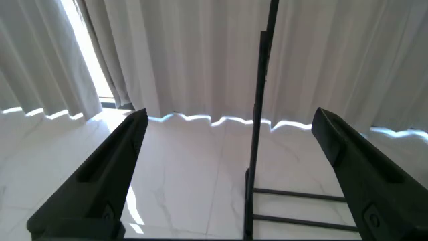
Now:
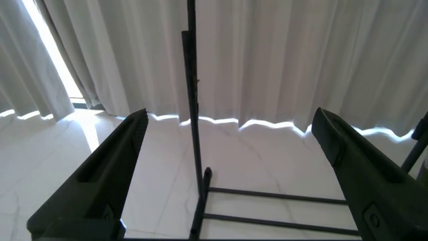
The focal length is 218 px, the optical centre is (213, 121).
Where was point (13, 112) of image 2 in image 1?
[42, 111]
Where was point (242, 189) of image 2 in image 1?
[286, 190]
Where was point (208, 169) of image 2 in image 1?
[249, 170]
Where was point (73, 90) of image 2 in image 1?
[104, 90]
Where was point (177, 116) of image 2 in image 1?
[208, 117]
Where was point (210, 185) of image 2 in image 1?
[255, 186]
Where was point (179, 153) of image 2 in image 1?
[216, 154]
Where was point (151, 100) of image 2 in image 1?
[182, 101]
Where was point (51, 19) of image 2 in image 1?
[88, 18]
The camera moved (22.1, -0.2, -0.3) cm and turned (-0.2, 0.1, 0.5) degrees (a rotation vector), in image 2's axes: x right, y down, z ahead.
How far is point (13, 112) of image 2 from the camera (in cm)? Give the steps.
In image 1: (42, 111)
Lens distortion: small
Corrected for the turn = (42, 111) rotated by (0.2, -0.1, -0.5) degrees = (41, 112)
Disparity in x = 41 − 13 = 28 px
Pixels from centre = 41 − 213 = -172 px
Depth = (focal length × move right − pixels from centre × move ahead) / disparity = (218 × 22.1 − (-172) × (-0.3)) / 28 = (4817.8 − 51.6) / 28 = 4766.2 / 28 = 170.2 cm
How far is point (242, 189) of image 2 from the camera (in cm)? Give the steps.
In image 1: (286, 190)
Lens distortion: small
Corrected for the turn = (286, 190) rotated by (0.2, -0.1, -0.5) degrees = (286, 188)
Disparity in x = 286 − 242 = 44 px
Pixels from centre = 286 − 213 = 73 px
Depth = (focal length × move right − pixels from centre × move ahead) / disparity = (218 × 22.1 − 73 × (-0.3)) / 44 = (4817.8 − (-21.9)) / 44 = 4839.7 / 44 = 110.0 cm
